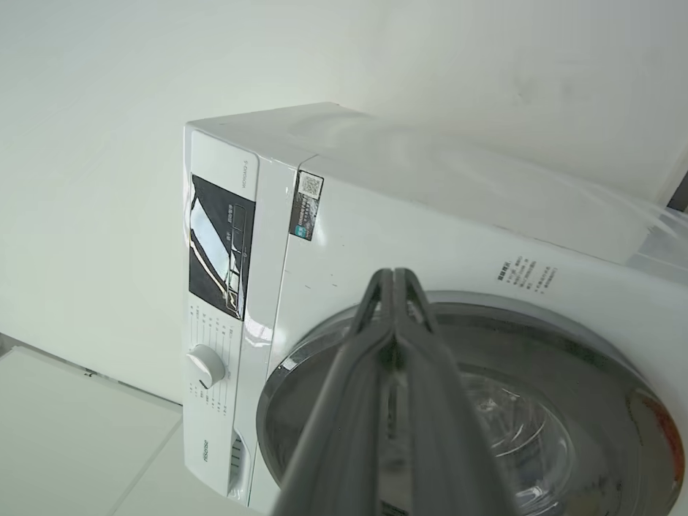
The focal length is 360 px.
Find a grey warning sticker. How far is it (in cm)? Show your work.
Position in the image: (308, 191)
Opposite edges: (300, 237), (311, 174)
Span in the image = √((311 − 300)² + (237 − 174)²) = 64 px
True span ≈ 6.4 cm
Distance from the camera = focal length × true span ÷ span in the image = 360 × 6.4 ÷ 64 = 36.0 cm
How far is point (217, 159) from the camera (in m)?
0.348
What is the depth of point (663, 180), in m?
0.819
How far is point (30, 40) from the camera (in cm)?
86.7
